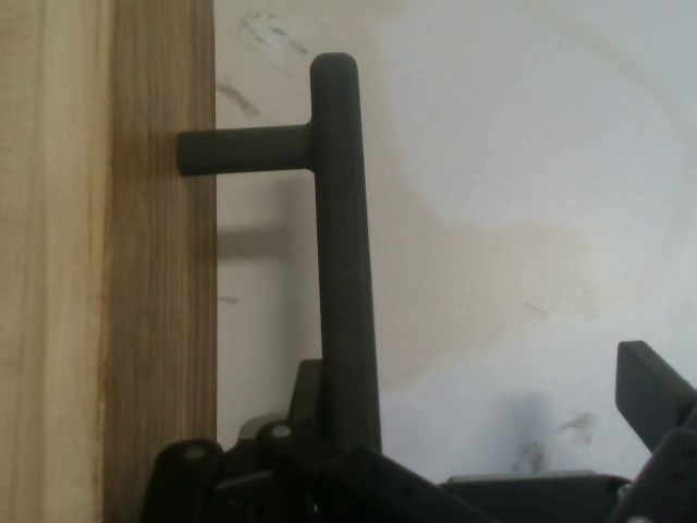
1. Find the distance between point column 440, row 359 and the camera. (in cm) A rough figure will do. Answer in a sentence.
Point column 440, row 359 is at a depth of 25 centimeters.
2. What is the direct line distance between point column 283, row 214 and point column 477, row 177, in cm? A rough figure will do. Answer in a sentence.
Going straight from point column 283, row 214 to point column 477, row 177 covers 8 centimeters.
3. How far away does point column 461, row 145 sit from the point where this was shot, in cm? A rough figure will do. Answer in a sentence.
The depth of point column 461, row 145 is 27 centimeters.
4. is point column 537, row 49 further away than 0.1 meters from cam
yes
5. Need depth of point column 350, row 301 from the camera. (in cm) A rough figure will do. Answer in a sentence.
The range from the camera to point column 350, row 301 is 17 centimeters.
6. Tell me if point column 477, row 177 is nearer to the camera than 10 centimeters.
no
